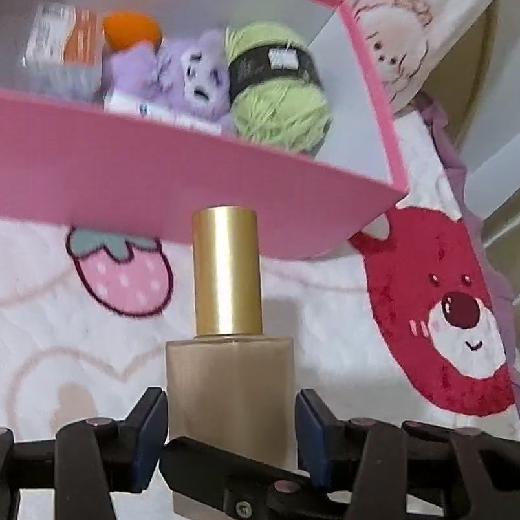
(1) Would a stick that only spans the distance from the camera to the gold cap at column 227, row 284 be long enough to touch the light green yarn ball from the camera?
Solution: no
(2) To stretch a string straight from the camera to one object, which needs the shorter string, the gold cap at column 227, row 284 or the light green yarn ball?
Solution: the gold cap
